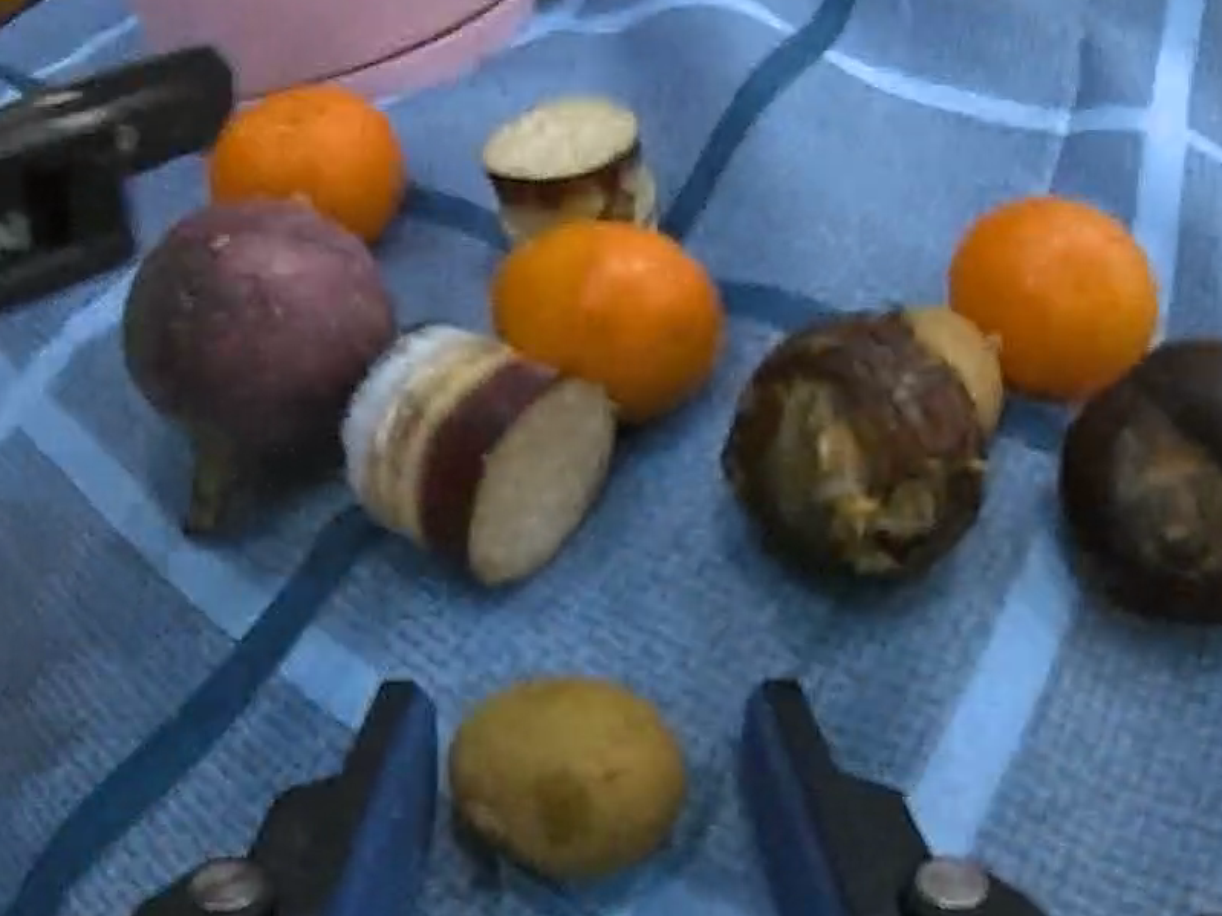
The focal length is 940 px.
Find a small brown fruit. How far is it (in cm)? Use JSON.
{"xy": [1190, 499], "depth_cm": 11.1}
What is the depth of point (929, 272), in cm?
17.9
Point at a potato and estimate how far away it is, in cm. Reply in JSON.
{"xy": [562, 768], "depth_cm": 10.5}
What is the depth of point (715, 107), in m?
0.217
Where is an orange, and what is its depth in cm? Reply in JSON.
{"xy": [612, 306], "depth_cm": 14.7}
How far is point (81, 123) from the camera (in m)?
0.092
